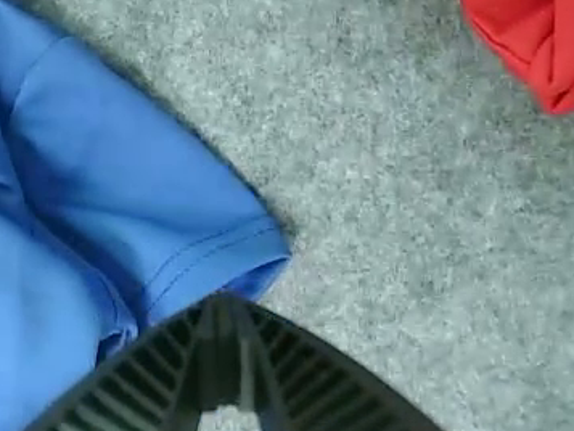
(1) How far does the camera sit from pixel <565, 158>?
(A) 229 mm (B) 116 mm
Solution: (A)
(2) Check: pixel <45, 24> nearer than 600 mm to camera?
(A) No (B) Yes
Solution: (B)
(3) I'd like the distance from the camera to pixel <378, 155>.
(A) 335 mm (B) 234 mm (C) 479 mm (D) 686 mm
Solution: (B)
(4) Can you tell how far pixel <280, 201> is from the camera?
(A) 241 mm (B) 450 mm (C) 129 mm (D) 69 mm
Solution: (A)
(5) How far into the scene is pixel <404, 229>, counting from the camera?
(A) 239 mm (B) 2519 mm (C) 524 mm (D) 1149 mm
Solution: (A)
(6) Find the depth of pixel <335, 198>.
(A) 602 mm (B) 379 mm (C) 239 mm
Solution: (C)
(7) Find the depth of pixel <343, 258>.
(A) 152 mm (B) 96 mm (C) 243 mm (D) 60 mm
Solution: (C)
